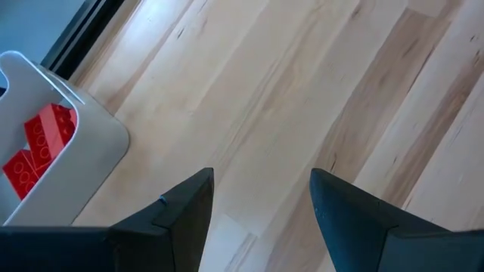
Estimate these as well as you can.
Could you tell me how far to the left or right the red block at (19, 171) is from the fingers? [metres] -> 0.275 m left.
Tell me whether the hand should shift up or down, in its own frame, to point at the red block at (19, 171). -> Shift down.
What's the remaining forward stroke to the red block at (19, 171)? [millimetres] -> Looks like 157 mm.
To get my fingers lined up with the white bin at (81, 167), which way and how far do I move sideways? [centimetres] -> Around 16.7 cm left.
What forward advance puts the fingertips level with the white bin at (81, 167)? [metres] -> 0.113 m from the fingertips.
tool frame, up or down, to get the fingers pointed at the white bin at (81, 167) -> Go down.
